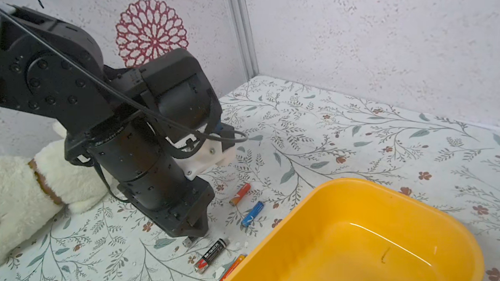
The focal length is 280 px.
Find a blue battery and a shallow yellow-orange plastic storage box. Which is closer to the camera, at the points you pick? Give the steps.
Blue battery: pixel (259, 205), depth ≈ 41.8 cm
Shallow yellow-orange plastic storage box: pixel (360, 245), depth ≈ 33.6 cm
Compare the depths: 33.6 < 41.8
Closer to the camera: shallow yellow-orange plastic storage box
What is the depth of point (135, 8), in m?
0.605
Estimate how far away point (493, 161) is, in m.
0.386
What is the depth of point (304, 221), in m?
0.323
